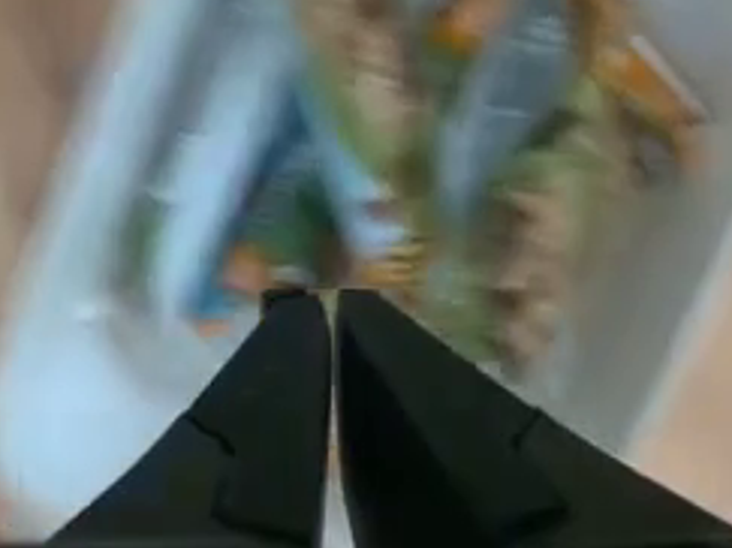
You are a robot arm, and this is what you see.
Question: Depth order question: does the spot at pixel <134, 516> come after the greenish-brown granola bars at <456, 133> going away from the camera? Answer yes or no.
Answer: no

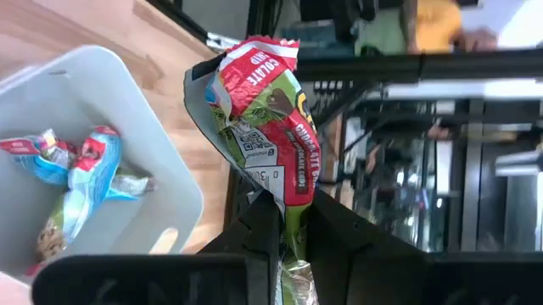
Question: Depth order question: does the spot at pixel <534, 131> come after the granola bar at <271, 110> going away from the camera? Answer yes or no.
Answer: yes

